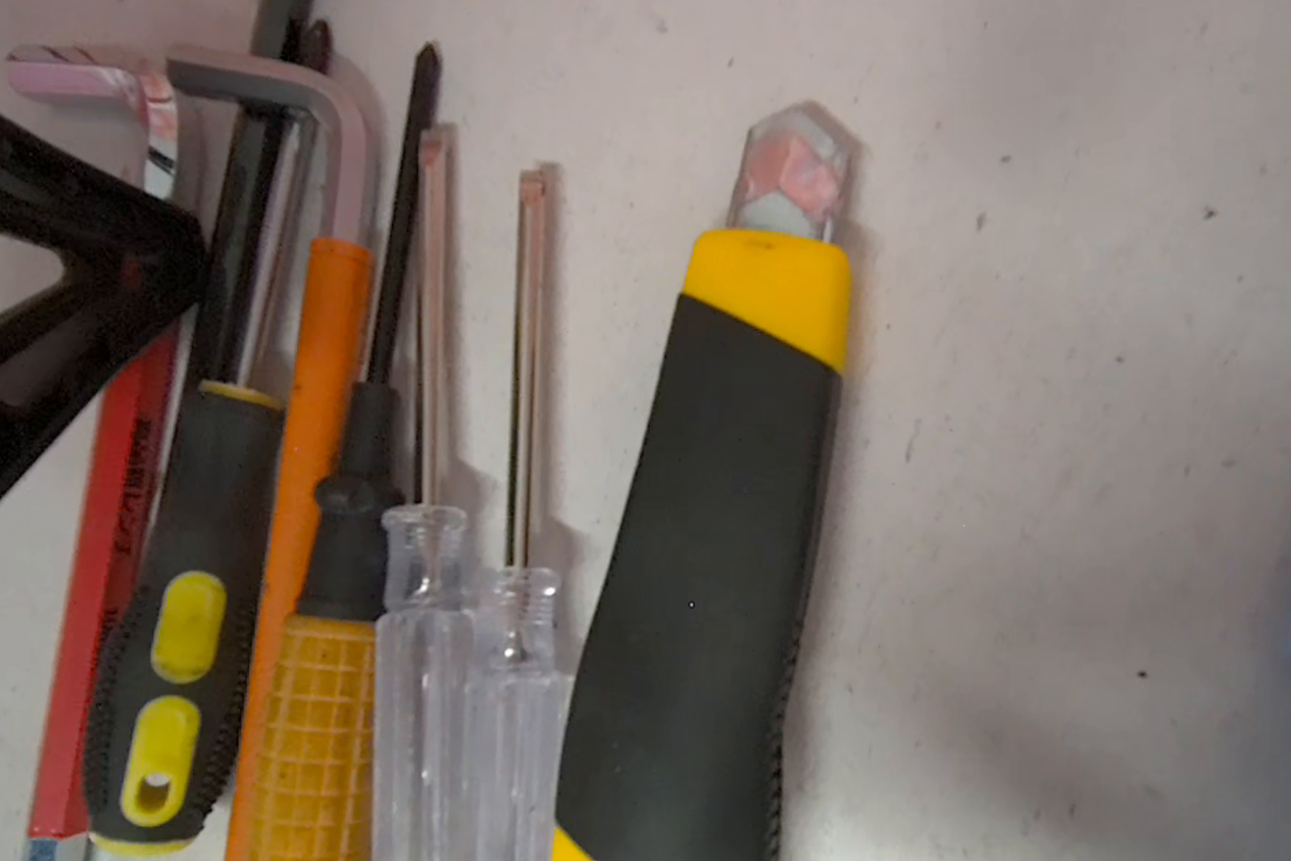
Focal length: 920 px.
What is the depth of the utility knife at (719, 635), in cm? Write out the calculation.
True size: about 3.5 cm
Opposite edges: (592, 618), (801, 646)
Apparent size = sqrt((801 - 592)^2 + (646 - 618)^2) = 211 px
Distance from the camera = focal length * true size / apparent size = 920 * 3.5 / 211 = 15.3 cm
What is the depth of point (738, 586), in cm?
15.0
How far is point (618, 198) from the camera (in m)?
0.175
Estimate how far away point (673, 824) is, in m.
0.147
